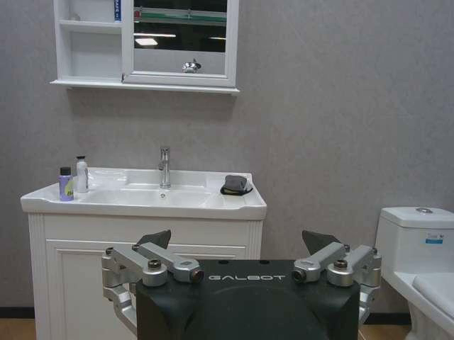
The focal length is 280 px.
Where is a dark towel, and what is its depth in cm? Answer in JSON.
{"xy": [235, 185], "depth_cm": 119.5}
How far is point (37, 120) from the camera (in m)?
1.280
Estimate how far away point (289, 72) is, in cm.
127.8
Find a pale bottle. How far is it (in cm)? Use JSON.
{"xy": [83, 176], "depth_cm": 110.1}
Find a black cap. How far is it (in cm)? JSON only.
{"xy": [65, 171], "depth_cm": 96.9}
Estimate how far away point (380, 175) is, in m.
1.371
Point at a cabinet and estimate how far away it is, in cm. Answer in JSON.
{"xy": [89, 53], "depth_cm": 123.6}
